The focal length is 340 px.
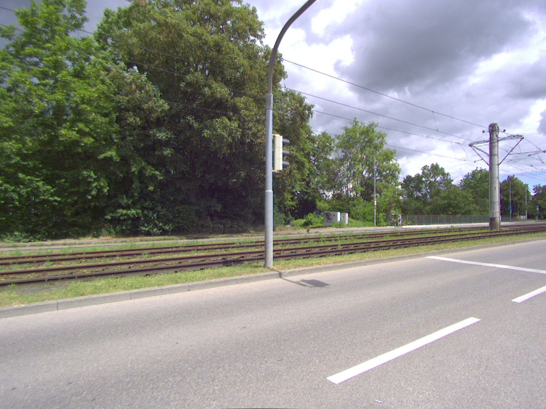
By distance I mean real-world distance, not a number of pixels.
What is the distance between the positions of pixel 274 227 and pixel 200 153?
30.5ft

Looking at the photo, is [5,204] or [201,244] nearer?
[201,244]

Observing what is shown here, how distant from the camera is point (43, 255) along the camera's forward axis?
1092 centimetres

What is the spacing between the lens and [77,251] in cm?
1158

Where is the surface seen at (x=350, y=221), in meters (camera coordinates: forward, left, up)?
(34.98, -8.02, -1.64)

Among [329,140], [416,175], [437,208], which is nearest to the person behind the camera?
[329,140]

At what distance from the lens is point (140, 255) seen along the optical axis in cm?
1046

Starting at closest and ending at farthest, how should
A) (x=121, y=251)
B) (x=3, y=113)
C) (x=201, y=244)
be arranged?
(x=121, y=251)
(x=201, y=244)
(x=3, y=113)

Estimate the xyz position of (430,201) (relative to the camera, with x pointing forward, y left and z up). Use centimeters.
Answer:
(6983, -3218, 64)

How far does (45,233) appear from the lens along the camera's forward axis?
1969cm

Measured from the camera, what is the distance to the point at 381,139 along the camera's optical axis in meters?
42.4

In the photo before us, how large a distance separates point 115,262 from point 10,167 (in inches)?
631

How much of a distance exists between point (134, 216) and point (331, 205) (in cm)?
2601

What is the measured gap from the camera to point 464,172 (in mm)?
68027

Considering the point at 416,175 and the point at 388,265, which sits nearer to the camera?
the point at 388,265

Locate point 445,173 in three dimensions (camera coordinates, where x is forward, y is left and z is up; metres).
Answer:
(66.98, -33.59, 5.85)

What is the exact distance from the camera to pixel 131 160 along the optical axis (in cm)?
1900

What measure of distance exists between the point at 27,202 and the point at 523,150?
34.0 meters

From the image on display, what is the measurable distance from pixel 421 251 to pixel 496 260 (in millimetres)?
1996

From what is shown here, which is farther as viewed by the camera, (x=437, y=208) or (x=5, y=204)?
(x=437, y=208)

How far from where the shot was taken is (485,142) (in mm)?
28662

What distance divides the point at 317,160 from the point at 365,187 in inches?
328

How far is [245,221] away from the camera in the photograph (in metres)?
27.3
